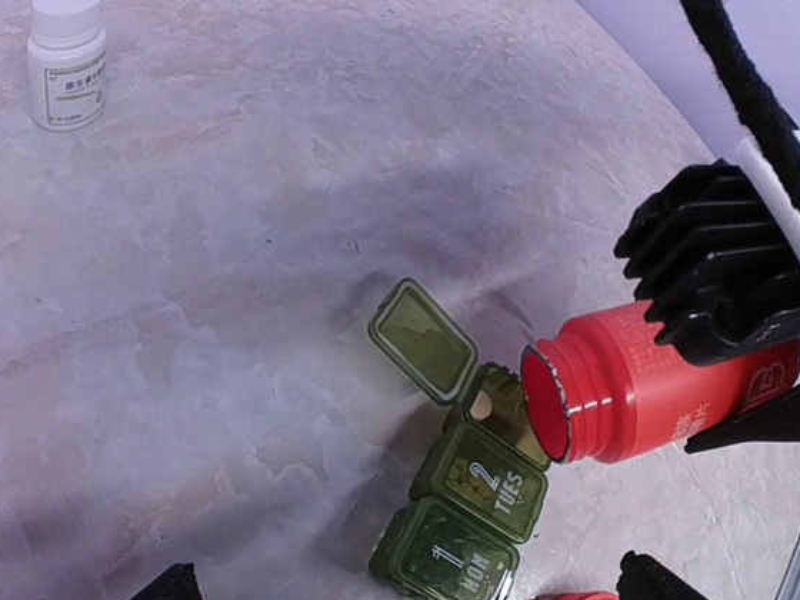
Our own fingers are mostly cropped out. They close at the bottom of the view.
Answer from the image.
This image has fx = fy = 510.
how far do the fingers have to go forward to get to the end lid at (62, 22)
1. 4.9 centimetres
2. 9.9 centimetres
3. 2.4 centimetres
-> 2. 9.9 centimetres
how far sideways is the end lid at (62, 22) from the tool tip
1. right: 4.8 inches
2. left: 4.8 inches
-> 2. left: 4.8 inches
